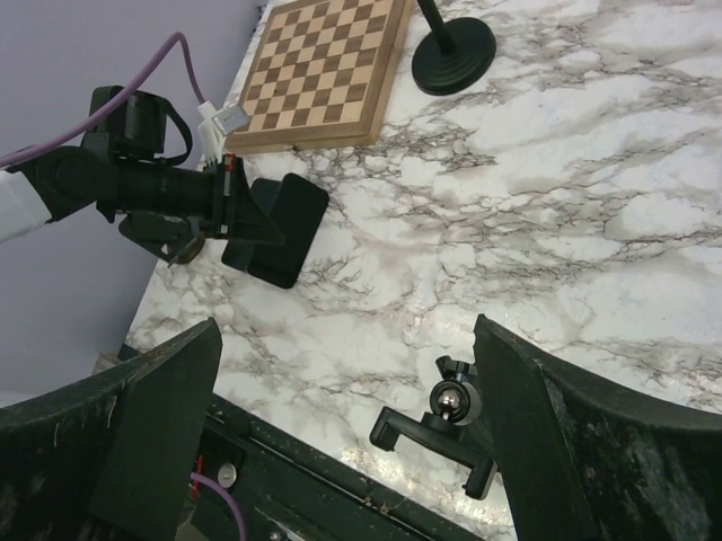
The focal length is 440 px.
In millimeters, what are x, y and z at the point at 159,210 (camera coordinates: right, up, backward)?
(-224, 69, -483)

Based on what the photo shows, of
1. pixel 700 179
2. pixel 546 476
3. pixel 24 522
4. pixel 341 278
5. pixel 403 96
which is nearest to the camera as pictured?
pixel 24 522

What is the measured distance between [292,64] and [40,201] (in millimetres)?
462

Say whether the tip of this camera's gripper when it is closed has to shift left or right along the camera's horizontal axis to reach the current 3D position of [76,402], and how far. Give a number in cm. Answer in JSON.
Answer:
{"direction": "left", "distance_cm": 4.8}

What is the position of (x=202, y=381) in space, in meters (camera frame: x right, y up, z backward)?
(-0.049, -0.033, -0.133)

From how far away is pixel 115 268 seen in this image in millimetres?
762

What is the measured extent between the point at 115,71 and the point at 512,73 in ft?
2.01

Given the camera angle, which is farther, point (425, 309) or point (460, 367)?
point (425, 309)

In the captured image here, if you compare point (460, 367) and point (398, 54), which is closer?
point (460, 367)

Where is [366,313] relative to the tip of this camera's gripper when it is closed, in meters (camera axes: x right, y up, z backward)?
(0.008, -0.030, -0.384)

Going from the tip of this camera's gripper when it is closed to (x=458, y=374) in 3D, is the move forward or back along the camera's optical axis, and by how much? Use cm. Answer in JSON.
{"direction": "forward", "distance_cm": 14.1}

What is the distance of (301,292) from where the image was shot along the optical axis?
1.947ft

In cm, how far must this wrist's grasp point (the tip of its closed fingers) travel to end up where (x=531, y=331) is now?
33.5

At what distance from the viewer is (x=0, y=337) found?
0.65 metres

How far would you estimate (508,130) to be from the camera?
0.52m

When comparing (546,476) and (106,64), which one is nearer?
(546,476)

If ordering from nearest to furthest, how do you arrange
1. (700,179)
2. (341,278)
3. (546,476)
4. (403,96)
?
(546,476), (700,179), (341,278), (403,96)

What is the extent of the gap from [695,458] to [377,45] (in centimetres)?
67.8

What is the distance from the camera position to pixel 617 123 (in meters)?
0.46

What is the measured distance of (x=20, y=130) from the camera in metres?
0.62

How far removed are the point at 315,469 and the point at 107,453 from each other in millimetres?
464

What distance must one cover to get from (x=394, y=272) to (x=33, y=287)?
1.829ft

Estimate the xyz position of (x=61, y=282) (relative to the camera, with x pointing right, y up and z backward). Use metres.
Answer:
(-0.482, -0.015, -0.698)

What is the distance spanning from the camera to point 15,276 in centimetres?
64.6

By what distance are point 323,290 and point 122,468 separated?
0.49 m

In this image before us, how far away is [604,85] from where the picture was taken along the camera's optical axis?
18.67 inches

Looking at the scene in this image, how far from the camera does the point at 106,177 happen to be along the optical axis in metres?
0.42
